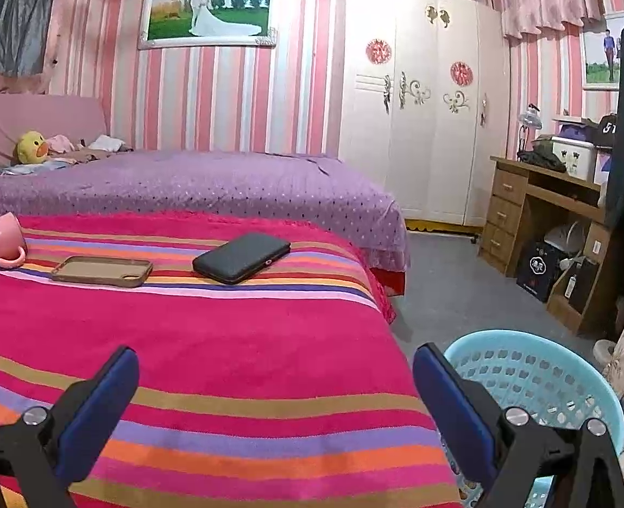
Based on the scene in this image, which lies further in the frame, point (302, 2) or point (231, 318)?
point (302, 2)

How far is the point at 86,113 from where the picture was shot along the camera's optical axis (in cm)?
231.2

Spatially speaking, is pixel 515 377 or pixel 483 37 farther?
pixel 483 37

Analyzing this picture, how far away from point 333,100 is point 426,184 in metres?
1.109

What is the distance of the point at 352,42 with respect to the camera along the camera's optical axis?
7.119 feet

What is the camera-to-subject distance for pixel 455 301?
1574 mm

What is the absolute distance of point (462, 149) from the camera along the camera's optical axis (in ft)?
8.299

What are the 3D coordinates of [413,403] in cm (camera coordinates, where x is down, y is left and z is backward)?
(12.8, -9.0, -26.0)

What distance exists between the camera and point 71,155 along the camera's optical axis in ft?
6.025

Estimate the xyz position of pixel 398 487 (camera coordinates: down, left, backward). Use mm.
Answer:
(155, -63, -180)

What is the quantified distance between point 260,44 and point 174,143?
4.097 feet

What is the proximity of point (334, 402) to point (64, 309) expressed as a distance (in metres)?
0.311

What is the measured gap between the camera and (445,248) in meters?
2.361

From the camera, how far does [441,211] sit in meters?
2.695

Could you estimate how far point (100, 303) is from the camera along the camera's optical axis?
333mm

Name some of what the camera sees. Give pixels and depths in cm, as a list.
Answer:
- dark case (241, 256): 46.9 cm
- mug (3, 239): 35.3 cm
- phone case (102, 270): 40.9 cm
- light blue basket (539, 381): 35.6 cm

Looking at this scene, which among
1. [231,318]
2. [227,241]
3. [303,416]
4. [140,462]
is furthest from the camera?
[227,241]

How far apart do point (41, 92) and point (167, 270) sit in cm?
250.0
